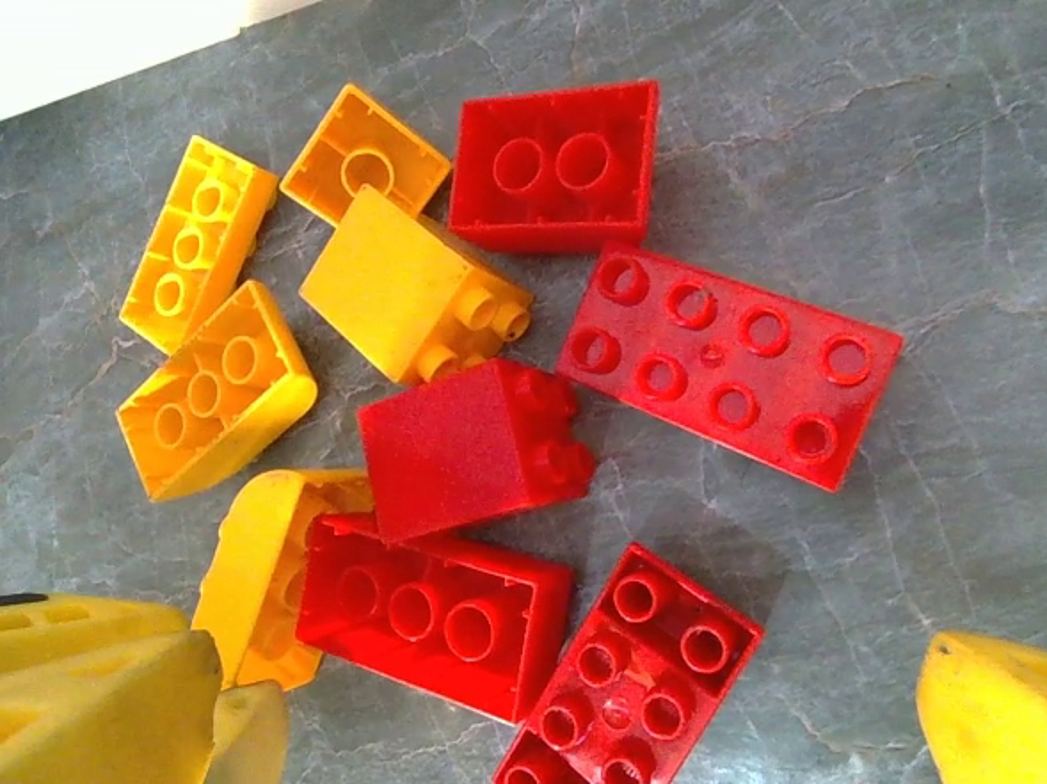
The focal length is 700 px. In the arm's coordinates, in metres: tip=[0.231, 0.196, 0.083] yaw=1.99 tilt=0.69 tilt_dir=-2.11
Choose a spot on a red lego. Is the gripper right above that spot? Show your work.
Red lego: at (646, 672)
Going straight down, the gripper lands at: (681, 601)
Gap right in the image ~ -0.007 m
Gap up in the image ~ -0.015 m
Image right, in the arm's axes = (cos(yaw), sin(yaw)) = (cos(1.99), sin(1.99)) = (-0.407, 0.913)
Image up, in the arm's axes = (-sin(yaw), cos(yaw)) = (-0.913, -0.407)
Move = gap right * image right + gap up * image up = -0.007 * (-0.407, 0.913) + (-0.015) * (-0.913, -0.407) = (0.017, 0.000) m
Goal = tip + move = (0.231, 0.196) + (0.017, 0.000) = (0.248, 0.196) m
Distance to move = sqrt(0.017**2 + 0.000**2) = 0.017 m
Lined up (within 0.02 m)? 0.017 < 0.02, so yes
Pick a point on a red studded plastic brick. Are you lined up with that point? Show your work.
Red studded plastic brick: at (749, 367)
Going straight down, the gripper lands at: (681, 601)
Gap right in the image ~ 0.015 m
Gap up in the image ~ 0.046 m
Image right, in the arm's axes = (cos(yaw), sin(yaw)) = (cos(1.99), sin(1.99)) = (-0.407, 0.913)
Image up, in the arm's axes = (-sin(yaw), cos(yaw)) = (-0.913, -0.407)
Move = gap right * image right + gap up * image up = 0.015 * (-0.407, 0.913) + 0.046 * (-0.913, -0.407) = (-0.048, -0.005) m
Goal = tip + move = (0.231, 0.196) + (-0.048, -0.005) = (0.183, 0.191) m
Distance to move = sqrt((-0.048)**2 + (-0.005)**2) = 0.048 m
Lined up (within 0.02 m)? 0.048 >= 0.02, so no
